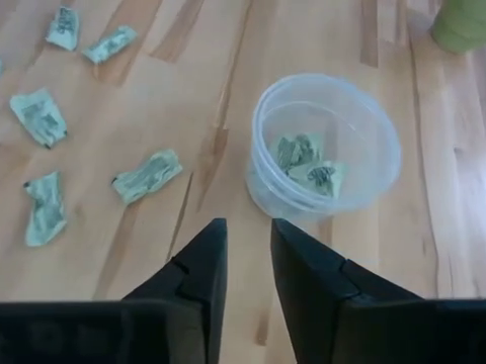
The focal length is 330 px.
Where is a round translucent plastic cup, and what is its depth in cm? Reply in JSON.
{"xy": [311, 104], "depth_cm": 26.2}
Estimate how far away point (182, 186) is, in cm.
28.1
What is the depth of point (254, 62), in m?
0.356
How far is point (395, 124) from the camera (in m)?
0.350
